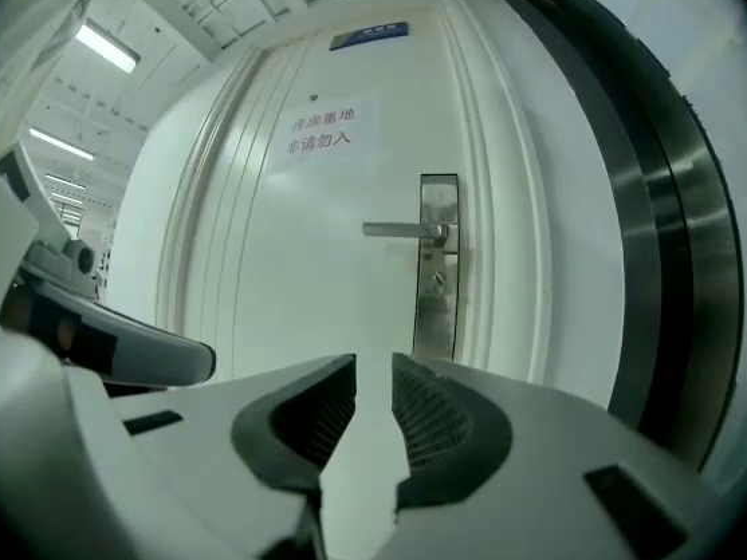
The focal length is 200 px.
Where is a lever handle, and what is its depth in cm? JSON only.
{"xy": [401, 232], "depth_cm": 31.1}
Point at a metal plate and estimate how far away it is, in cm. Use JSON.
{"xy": [439, 326], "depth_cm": 31.7}
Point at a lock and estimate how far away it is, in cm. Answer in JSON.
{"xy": [441, 280], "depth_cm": 32.6}
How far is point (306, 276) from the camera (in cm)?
40.8
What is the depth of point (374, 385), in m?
0.335
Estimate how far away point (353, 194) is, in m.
0.405
